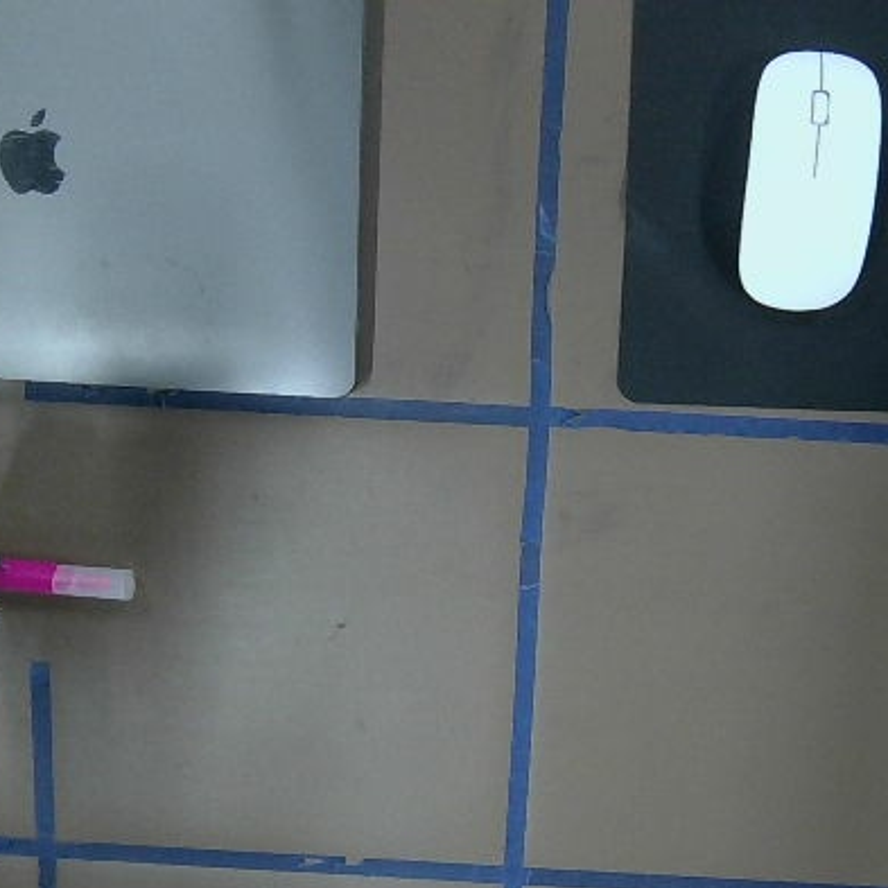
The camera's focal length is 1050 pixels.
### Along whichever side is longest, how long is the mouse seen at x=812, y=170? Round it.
0.11 m

